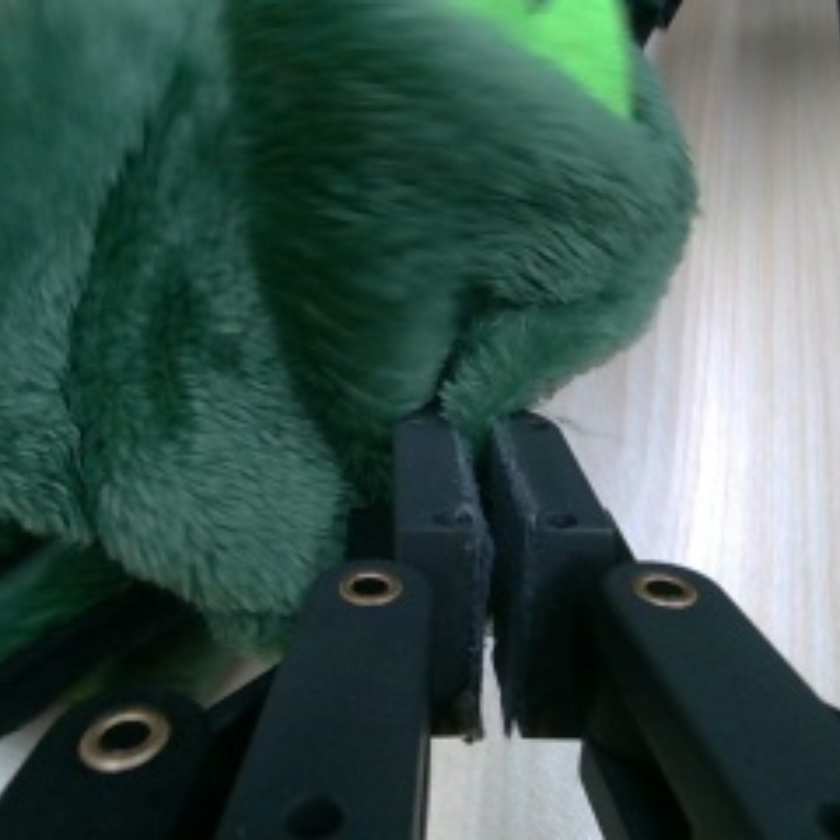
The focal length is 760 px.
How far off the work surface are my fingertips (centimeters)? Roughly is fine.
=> 4
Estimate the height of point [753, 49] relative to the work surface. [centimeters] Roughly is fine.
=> 0
